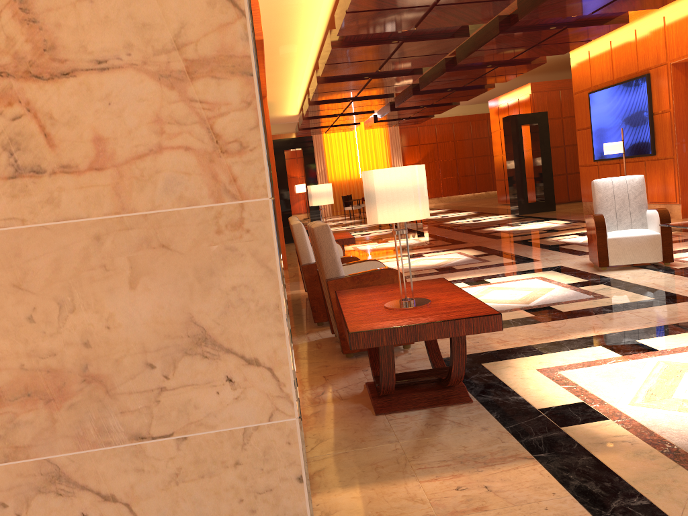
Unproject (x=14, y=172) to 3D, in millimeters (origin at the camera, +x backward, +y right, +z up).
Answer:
(-1482, -820, 154)

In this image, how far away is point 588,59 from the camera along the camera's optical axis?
40.8ft

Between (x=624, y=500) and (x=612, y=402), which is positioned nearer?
(x=624, y=500)

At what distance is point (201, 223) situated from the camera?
60.8 inches

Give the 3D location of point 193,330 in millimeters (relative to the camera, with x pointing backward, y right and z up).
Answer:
(-1560, -393, -252)

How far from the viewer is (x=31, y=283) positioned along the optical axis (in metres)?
1.50

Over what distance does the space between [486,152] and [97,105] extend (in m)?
26.3

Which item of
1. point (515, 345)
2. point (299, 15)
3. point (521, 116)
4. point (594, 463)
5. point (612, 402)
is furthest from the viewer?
point (521, 116)

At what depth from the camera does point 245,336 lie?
158 centimetres

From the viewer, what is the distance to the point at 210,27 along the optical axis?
4.97 feet

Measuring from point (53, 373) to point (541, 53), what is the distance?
11369 millimetres

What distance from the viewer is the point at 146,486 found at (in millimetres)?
1572

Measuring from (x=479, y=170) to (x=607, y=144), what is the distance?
16691 mm

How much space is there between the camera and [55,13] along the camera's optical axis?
4.82ft

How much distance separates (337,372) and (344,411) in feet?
2.28

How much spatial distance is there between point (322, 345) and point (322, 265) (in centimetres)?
77

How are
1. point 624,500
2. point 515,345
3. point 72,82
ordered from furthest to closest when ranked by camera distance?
point 515,345, point 624,500, point 72,82

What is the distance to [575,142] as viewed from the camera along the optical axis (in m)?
17.0

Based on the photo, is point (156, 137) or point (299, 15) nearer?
point (156, 137)

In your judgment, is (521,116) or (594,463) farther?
(521,116)

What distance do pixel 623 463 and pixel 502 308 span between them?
9.42 feet

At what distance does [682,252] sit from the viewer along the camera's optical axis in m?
6.91

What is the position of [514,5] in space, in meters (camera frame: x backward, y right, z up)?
(-11.00, 3.15, 4.22)
